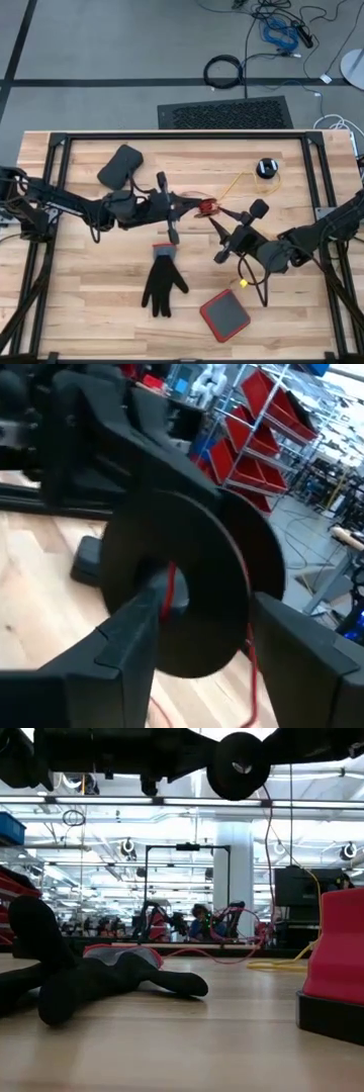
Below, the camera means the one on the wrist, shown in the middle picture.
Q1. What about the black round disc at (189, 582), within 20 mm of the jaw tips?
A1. yes

